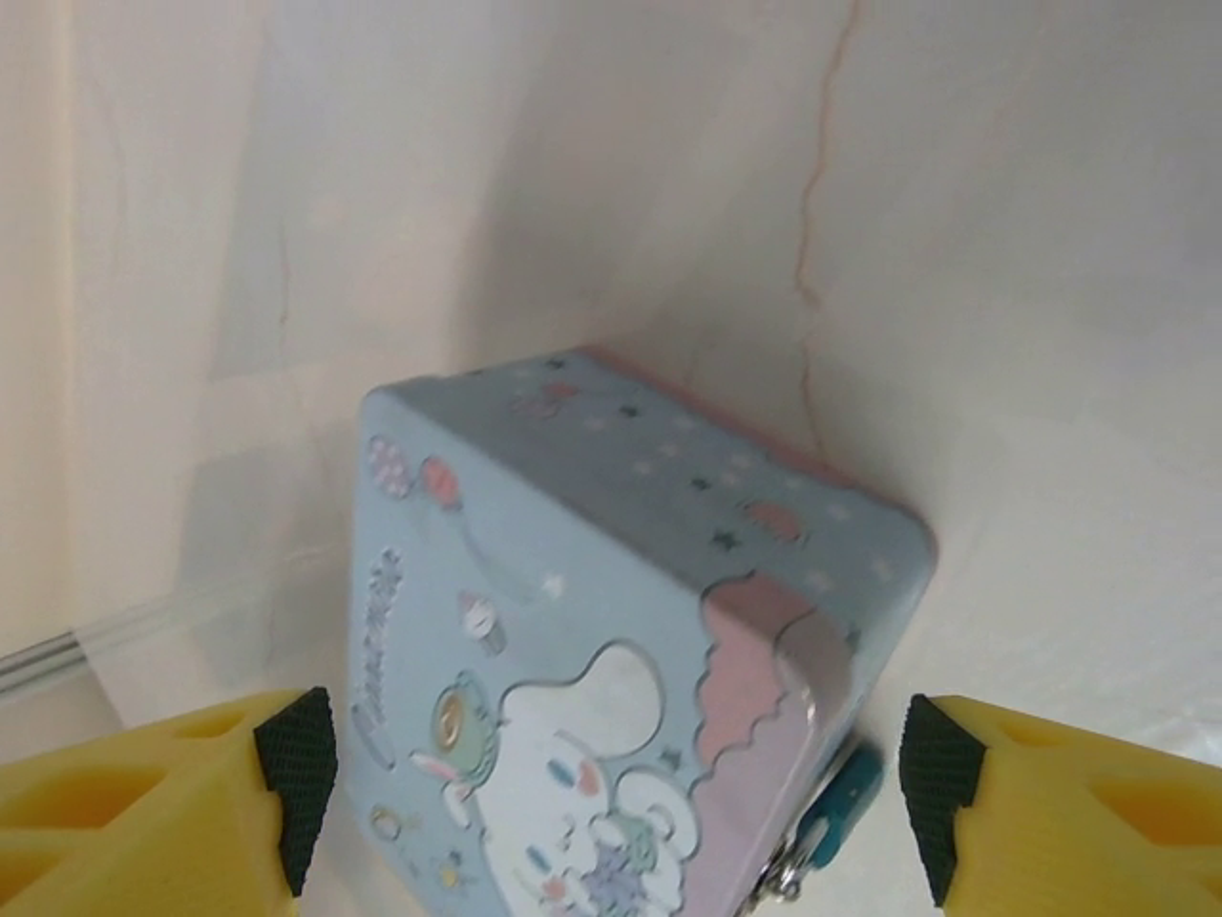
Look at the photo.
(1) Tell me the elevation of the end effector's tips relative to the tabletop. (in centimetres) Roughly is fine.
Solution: 11 centimeters.
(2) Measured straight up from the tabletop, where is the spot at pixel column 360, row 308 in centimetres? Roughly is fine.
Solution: 0 centimeters.
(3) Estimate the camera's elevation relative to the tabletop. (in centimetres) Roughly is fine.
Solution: 17 centimeters.
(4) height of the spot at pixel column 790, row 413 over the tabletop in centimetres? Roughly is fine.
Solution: 0 centimeters.
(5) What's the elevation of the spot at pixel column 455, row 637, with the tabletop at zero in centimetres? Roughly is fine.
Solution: 8 centimeters.
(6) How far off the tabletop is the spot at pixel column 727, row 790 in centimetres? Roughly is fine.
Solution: 7 centimeters.
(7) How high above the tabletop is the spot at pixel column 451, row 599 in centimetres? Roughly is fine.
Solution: 8 centimeters.
